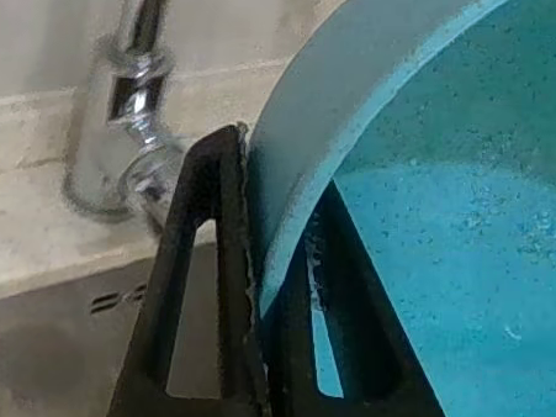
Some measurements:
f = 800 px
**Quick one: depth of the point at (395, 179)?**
Looks like 0.169 m.

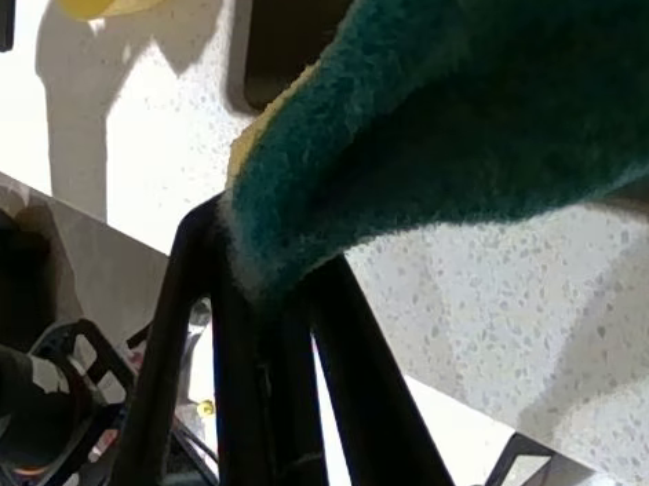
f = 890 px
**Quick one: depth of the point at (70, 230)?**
Looks like 2.347 m.

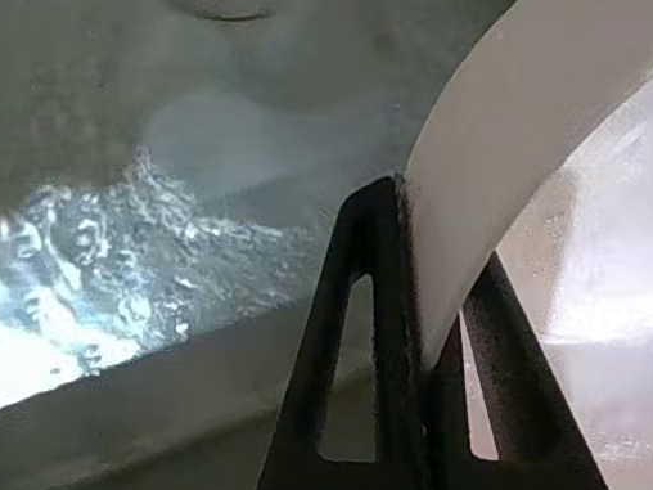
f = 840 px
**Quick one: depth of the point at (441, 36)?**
Looks like 0.507 m.

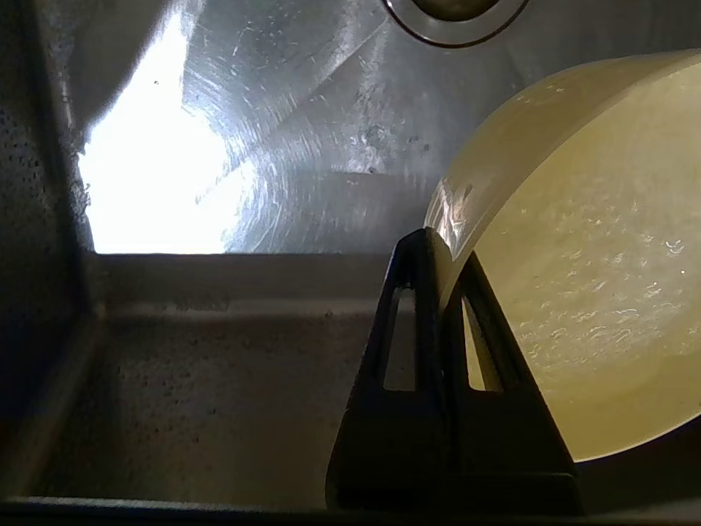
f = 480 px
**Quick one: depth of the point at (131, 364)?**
Looks like 0.335 m.

